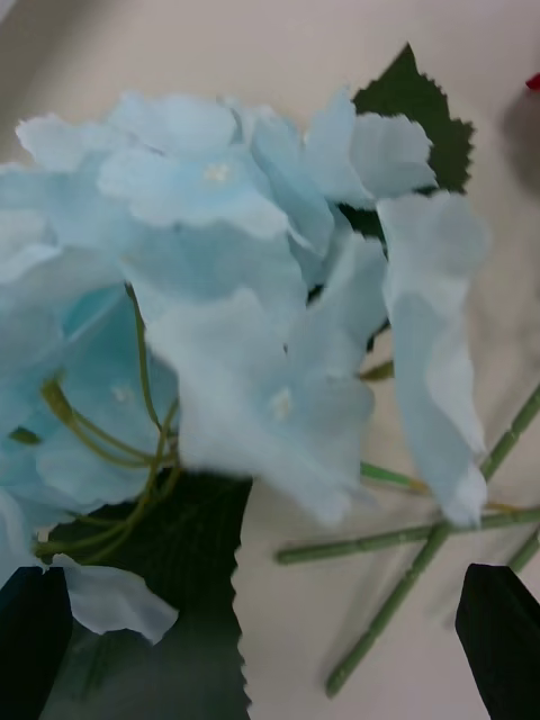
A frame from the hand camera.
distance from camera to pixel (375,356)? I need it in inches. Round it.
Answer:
The depth is 7 in.
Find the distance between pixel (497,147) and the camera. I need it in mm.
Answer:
About 172 mm.
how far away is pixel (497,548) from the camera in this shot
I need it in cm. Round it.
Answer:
19 cm.
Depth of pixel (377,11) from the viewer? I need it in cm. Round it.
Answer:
The camera is 16 cm from pixel (377,11).
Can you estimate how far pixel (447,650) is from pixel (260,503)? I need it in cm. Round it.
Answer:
11 cm
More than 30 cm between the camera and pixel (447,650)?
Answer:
No.
